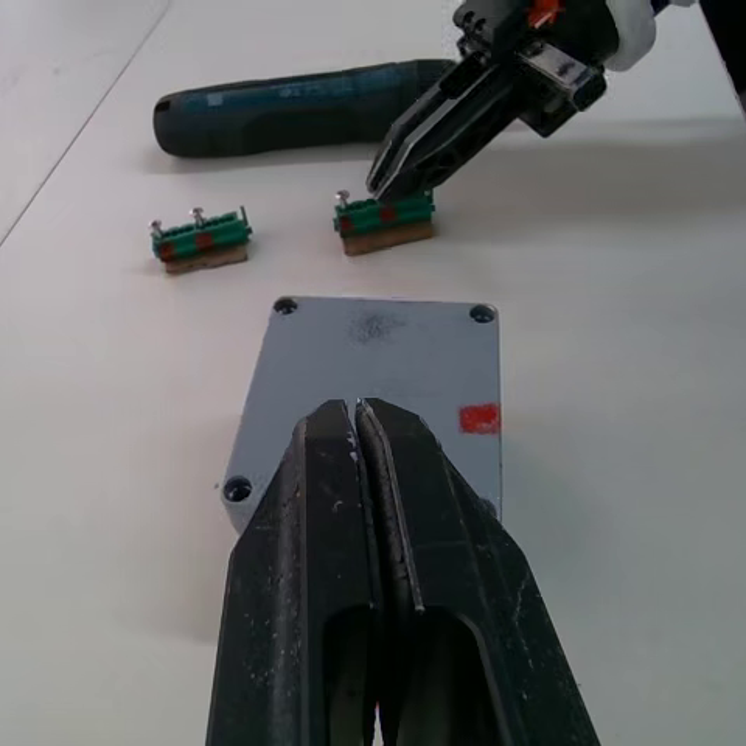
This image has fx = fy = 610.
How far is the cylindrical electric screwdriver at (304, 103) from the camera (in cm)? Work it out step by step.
Actual span ≈ 3.7 cm
Endpoints: (301, 75), (310, 146)
Span in pixels = √((310 - 301)² + (146 - 75)²) = 72 px
Distance = focal length × actual span / span in pixels = 610 × 3.7 / 72 = 31.3 cm
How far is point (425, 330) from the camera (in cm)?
18.1
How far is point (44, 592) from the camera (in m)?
0.21
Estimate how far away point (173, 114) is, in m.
0.33
